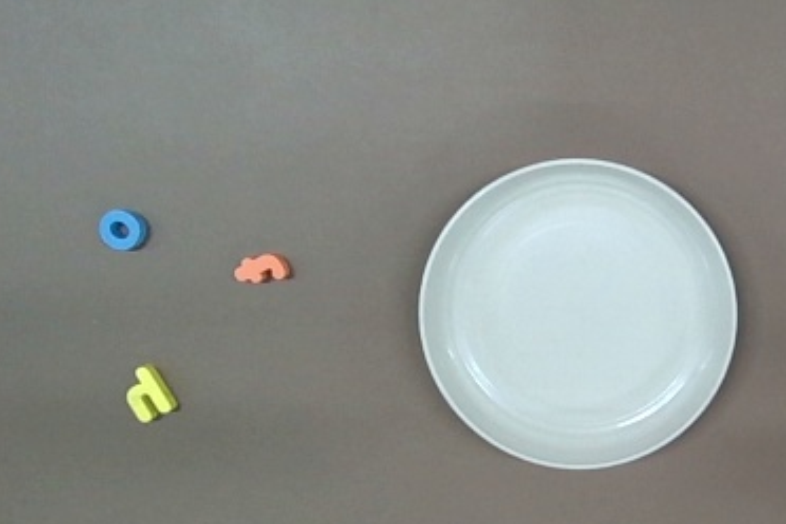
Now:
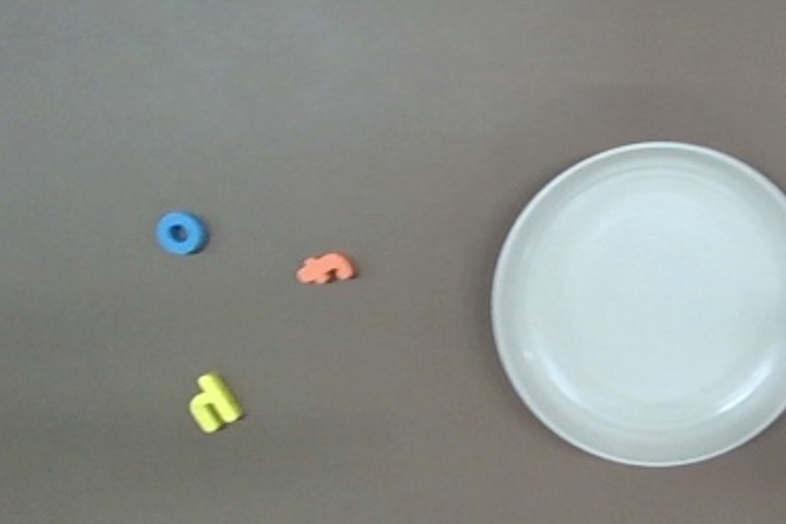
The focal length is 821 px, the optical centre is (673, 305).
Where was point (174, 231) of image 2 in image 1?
[115, 227]
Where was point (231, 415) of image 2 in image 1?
[166, 406]
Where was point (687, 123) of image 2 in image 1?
[612, 142]
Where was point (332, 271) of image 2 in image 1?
[268, 271]
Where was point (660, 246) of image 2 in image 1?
[583, 258]
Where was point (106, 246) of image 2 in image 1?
[50, 239]
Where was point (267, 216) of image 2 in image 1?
[206, 216]
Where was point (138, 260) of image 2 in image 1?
[80, 254]
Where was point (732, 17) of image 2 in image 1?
[656, 43]
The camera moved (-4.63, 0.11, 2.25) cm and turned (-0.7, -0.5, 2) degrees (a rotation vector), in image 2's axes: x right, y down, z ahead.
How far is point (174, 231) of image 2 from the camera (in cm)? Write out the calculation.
In image 1: (115, 227)
Lens distortion: small
Corrected for the turn = (115, 227) rotated by (0.7, 0.5, -2) degrees = (122, 237)
Shift in x = 122 - 174 = -52 px
Pixels from centre = 122 - 673 = -551 px
Depth = (focal length · move right - pixels from centre · move ahead) / shift = (821 · (-4.63) - (-551) · 2.25) / (-52) = (-3801.23 - (-1239.75)) / (-52) = -2561.48 / (-52) = 49.3 cm
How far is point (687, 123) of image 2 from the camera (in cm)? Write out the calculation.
In image 1: (612, 142)
Lens distortion: small
Corrected for the turn = (612, 142) rotated by (0.7, 0.5, -2) degrees = (613, 134)
Shift in x = 613 - 687 = -74 px
Pixels from centre = 613 - 673 = -60 px
Depth = (focal length · move right - pixels from centre · move ahead) / shift = (821 · (-4.63) - (-60) · 2.25) / (-74) = (-3801.23 - (-135)) / (-74) = -3666.23 / (-74) = 49.5 cm
